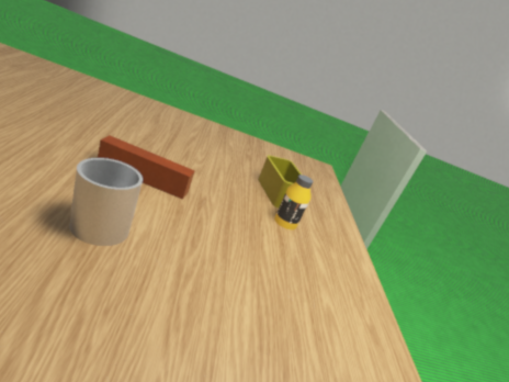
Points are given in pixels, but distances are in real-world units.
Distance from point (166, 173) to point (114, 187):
140 mm
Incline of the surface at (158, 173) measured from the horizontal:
90°
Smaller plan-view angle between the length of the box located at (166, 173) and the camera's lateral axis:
10°
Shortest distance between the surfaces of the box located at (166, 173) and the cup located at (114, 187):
130 mm
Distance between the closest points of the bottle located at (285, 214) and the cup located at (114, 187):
295 mm
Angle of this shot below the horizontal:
24°
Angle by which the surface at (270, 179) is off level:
90°
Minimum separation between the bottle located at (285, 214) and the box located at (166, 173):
178 mm
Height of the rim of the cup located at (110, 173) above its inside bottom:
85 mm
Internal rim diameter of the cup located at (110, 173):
72 mm
